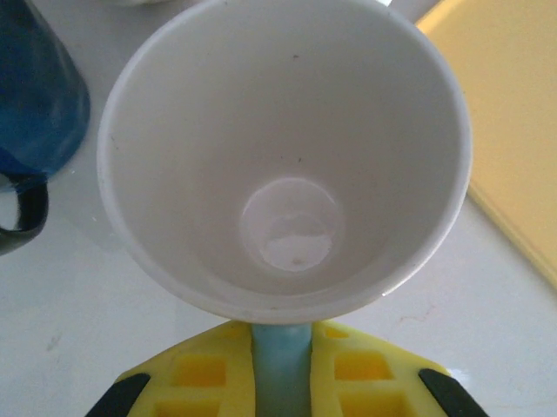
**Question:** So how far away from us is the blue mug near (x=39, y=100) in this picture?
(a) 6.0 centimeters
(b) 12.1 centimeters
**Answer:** (b) 12.1 centimeters

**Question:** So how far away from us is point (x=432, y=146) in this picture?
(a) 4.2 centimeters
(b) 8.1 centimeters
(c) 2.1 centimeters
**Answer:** (b) 8.1 centimeters

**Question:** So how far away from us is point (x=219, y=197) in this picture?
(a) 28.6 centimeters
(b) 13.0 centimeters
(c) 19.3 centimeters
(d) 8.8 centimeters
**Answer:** (b) 13.0 centimeters

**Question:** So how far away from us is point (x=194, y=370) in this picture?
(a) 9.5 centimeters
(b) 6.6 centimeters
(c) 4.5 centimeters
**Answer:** (b) 6.6 centimeters

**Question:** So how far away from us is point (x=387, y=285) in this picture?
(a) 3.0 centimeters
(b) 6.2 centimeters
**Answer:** (b) 6.2 centimeters

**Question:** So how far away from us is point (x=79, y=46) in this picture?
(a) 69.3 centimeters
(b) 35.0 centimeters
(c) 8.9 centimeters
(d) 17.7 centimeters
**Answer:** (d) 17.7 centimeters

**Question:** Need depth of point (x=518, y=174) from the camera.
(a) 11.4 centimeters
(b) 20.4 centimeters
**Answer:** (b) 20.4 centimeters

